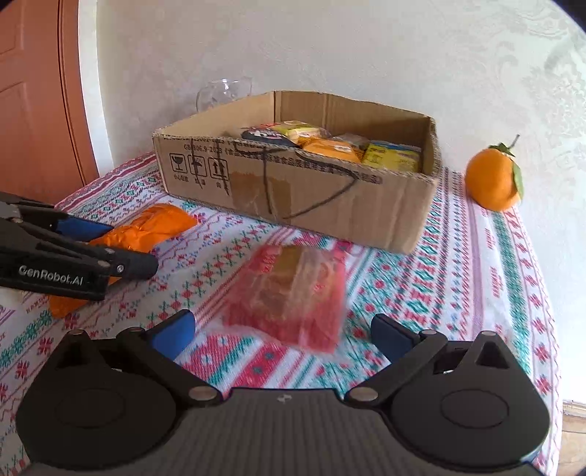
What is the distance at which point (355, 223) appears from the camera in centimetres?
19.2

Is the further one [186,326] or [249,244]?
[249,244]

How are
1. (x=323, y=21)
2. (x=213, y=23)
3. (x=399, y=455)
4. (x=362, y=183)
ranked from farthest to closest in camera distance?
(x=213, y=23)
(x=323, y=21)
(x=362, y=183)
(x=399, y=455)

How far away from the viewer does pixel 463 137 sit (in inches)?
12.94

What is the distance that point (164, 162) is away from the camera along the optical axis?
24.1 centimetres

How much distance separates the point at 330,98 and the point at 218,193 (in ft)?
0.84

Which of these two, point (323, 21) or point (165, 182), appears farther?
point (323, 21)

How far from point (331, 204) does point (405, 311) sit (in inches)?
3.53

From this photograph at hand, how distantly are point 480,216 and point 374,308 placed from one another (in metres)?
0.22

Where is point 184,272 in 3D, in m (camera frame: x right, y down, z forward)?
(-0.072, 0.016, 0.188)

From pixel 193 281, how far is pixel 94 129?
895 mm

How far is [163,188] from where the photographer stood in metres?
0.29

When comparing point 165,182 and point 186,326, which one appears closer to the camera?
point 186,326

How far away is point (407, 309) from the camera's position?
166 millimetres

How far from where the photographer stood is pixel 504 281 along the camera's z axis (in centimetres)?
18.4

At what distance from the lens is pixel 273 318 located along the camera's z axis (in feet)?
0.44

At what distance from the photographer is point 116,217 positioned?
0.801ft

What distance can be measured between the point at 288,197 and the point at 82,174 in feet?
2.93

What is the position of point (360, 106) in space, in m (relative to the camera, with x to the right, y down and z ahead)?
(0.112, -0.214, 0.352)

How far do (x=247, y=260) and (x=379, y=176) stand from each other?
0.11 meters

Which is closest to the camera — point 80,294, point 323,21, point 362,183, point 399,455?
point 399,455

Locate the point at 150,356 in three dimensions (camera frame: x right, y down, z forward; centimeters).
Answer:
(-4.0, 3.2, 7.1)

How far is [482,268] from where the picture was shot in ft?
0.65
